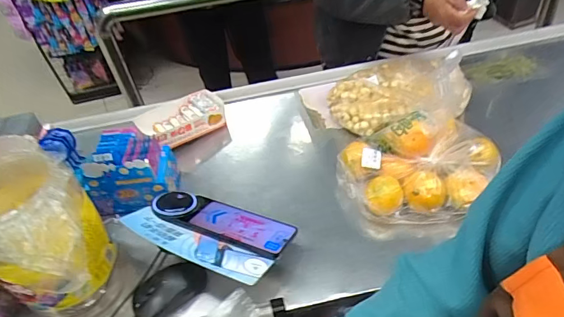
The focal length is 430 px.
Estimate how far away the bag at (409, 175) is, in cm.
70.4
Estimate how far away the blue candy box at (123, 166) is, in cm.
76.1
